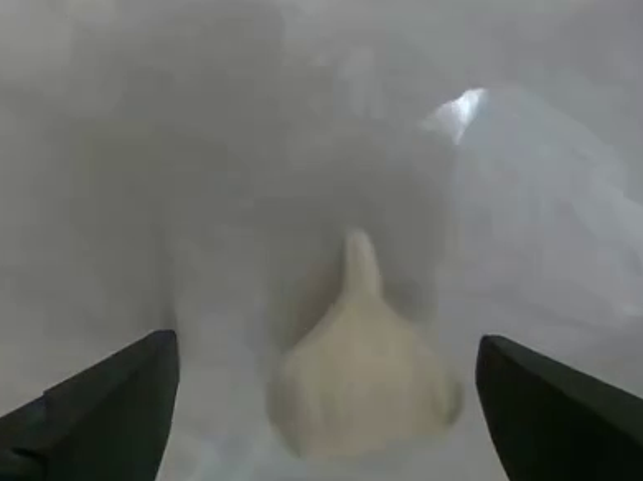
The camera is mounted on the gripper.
With respect to the gripper tips, the lateral displacement of the whitish garlic bulb at (363, 374) is four millimetres to the right.
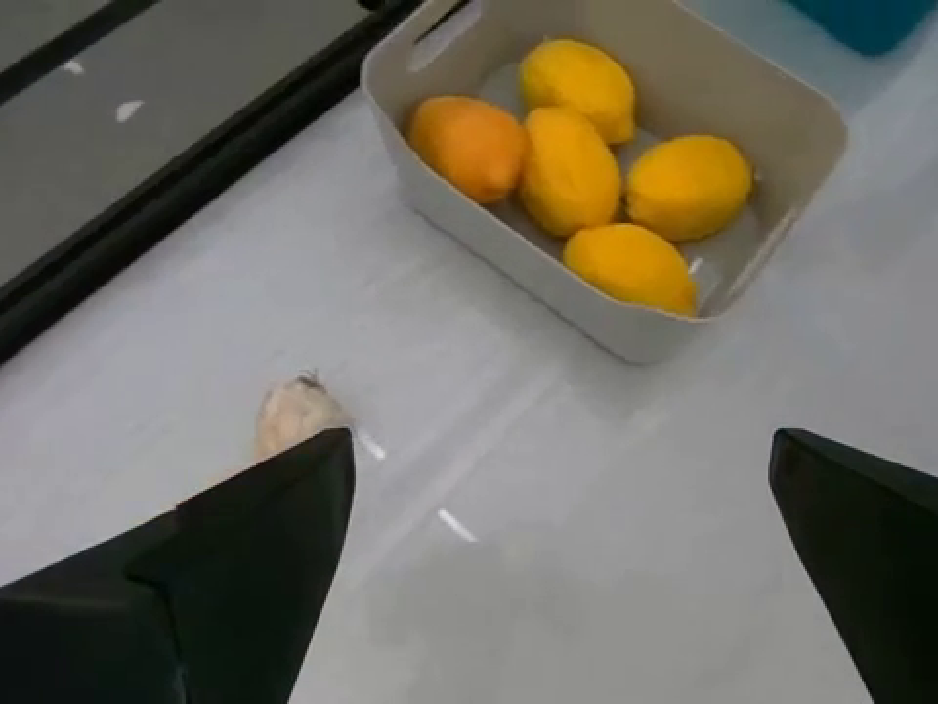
With respect to the gripper tips, the lateral displacement of the garlic bulb at (299, 415) is one hundred one millimetres to the left.
